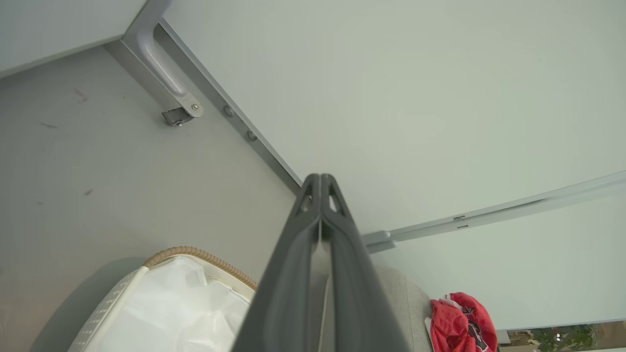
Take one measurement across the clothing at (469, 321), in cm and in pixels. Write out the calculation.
Real size ≈ 13.9 cm
Opposite edges: (430, 321), (492, 321)
Apparent size = 492 - 430 = 62 px
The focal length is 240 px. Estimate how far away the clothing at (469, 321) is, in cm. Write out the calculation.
Depth = focal length · real size / apparent size = 240 · 13.9 / 62 = 53.8 cm
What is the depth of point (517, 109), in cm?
53.5
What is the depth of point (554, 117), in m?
0.527
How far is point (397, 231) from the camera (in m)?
0.892
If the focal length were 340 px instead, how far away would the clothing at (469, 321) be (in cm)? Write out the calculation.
Depth = focal length · real size / apparent size = 340 · 13.9 / 62 = 76.2 cm
